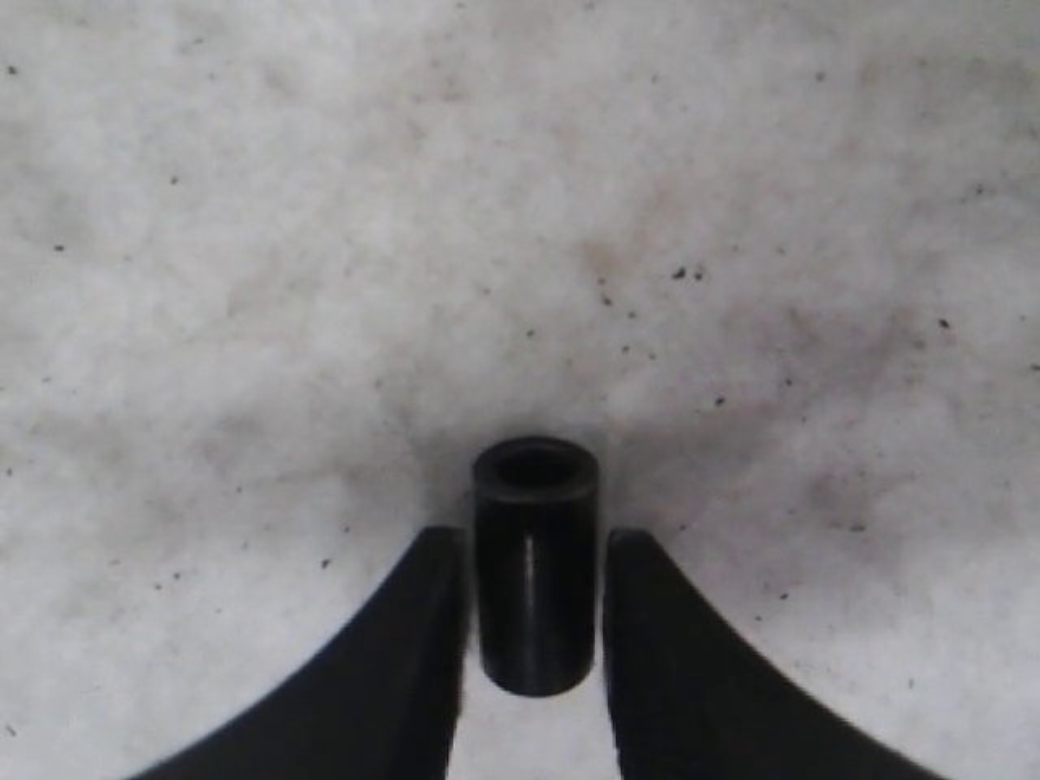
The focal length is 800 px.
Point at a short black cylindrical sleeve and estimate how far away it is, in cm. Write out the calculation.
Pixel: (537, 559)
Edge pixels: (536, 437), (536, 696)
Span in the image = 696 - 437 = 259 px
Actual span: about 3.6 cm
Distance = focal length * actual span / span in the image = 800 * 3.6 / 259 = 11.1 cm
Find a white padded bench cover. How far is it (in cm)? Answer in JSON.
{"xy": [244, 242], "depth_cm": 10.5}
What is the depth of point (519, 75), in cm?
9.9
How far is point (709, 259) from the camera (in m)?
0.110
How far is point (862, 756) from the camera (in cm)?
6.3
